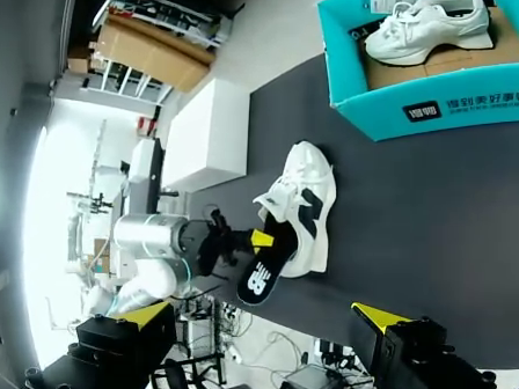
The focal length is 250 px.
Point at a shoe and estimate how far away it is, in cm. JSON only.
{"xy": [301, 196], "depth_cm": 46.8}
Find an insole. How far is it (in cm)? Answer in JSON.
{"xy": [257, 280], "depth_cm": 39.9}
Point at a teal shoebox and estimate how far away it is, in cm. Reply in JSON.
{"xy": [432, 101], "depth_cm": 25.1}
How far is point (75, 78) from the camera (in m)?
3.22
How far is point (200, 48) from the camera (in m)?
2.77
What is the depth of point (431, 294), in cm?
32.6
